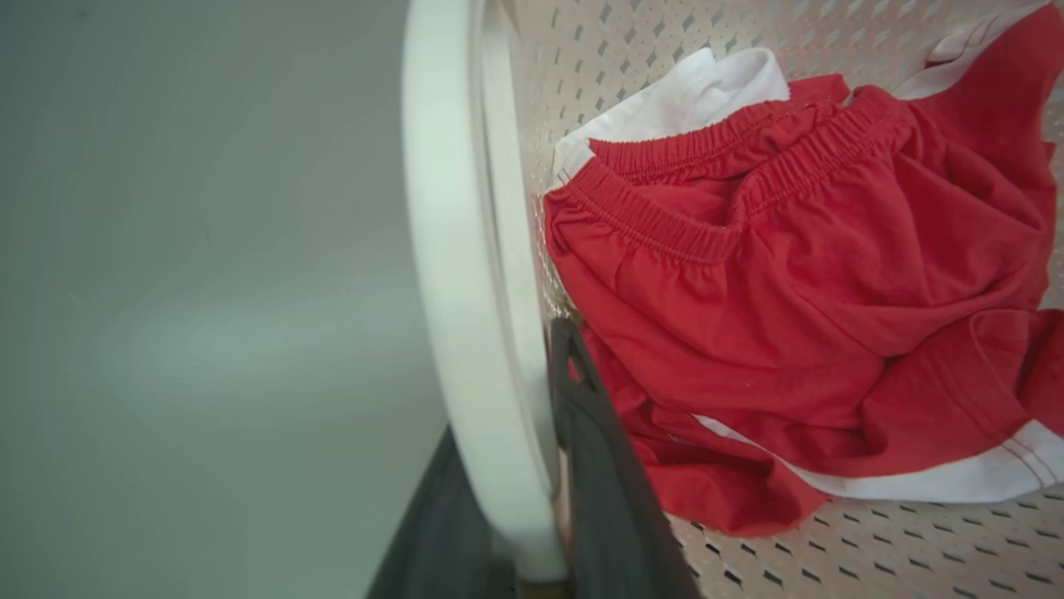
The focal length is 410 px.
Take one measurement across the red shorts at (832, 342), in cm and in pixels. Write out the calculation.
True span ≈ 18.6 cm
Edge pixels: (797, 80), (853, 498)
Span in pixels = √((853 - 797)² + (498 - 80)²) = 422 px
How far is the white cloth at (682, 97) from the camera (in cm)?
18.0
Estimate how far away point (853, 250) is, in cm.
15.5
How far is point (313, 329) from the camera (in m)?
0.343
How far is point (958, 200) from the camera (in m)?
0.153
